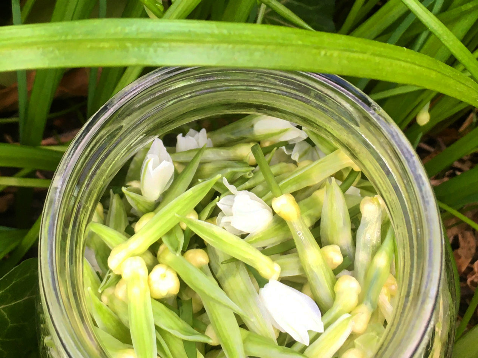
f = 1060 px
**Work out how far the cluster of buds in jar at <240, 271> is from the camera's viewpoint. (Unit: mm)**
194

